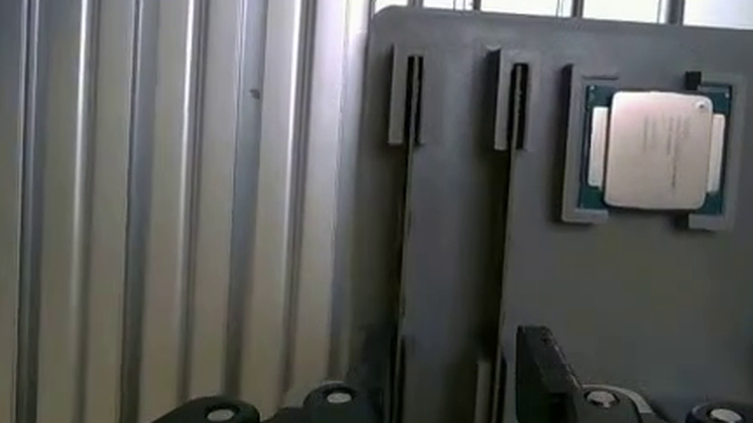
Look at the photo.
What's the grasp width for the silver square processor chip near (661,131)? No need to be exact. -> roughly 4 centimetres
If I'm looking through this camera, how far away is the silver square processor chip near (661,131)? No need to be exact. -> roughly 25 centimetres
